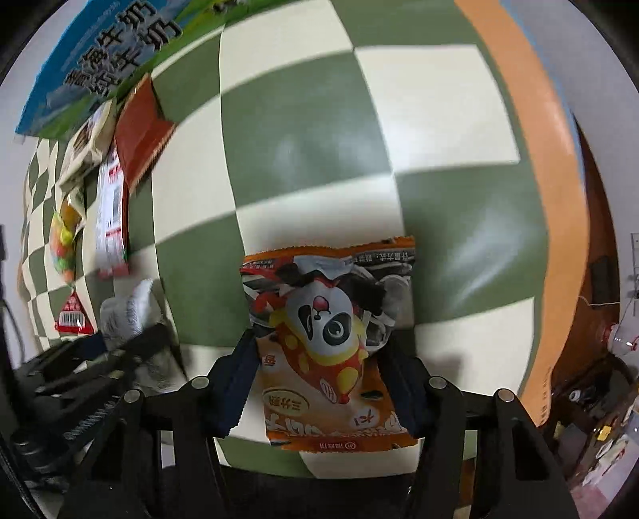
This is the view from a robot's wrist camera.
<question>I want to know how far the point at 383,342 is from the camera. Report lengths in millimetres.</question>
<answer>98</answer>
<question>Based on this photo, what's the distance between the point at 311,84 and the point at 423,190? Report lengths in millimetres.</question>
<answer>77</answer>
<question>Find the orange panda packet and give the pixel.</question>
<answer>331,343</answer>
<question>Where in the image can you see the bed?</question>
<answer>Not visible.</answer>
